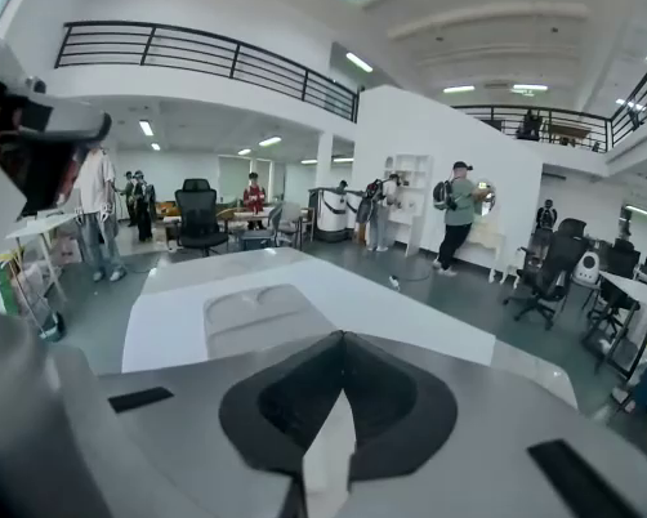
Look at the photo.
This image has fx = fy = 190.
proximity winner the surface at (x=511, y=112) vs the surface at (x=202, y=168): the surface at (x=511, y=112)
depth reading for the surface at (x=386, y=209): 322 cm
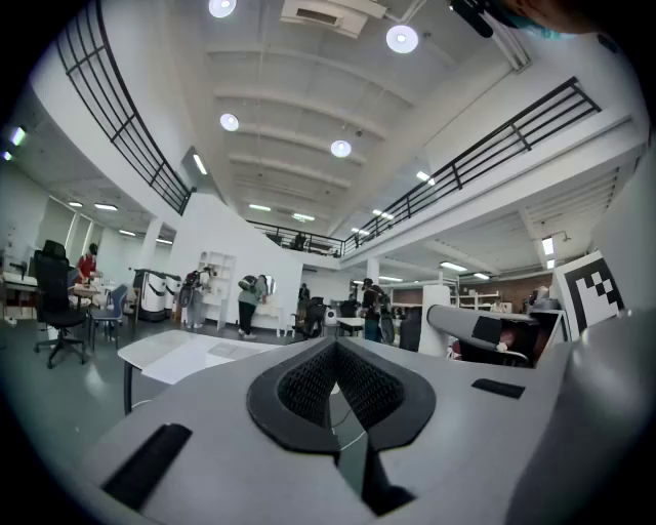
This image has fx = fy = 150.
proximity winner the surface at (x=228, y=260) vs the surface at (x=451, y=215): the surface at (x=451, y=215)
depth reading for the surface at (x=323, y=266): 628 cm
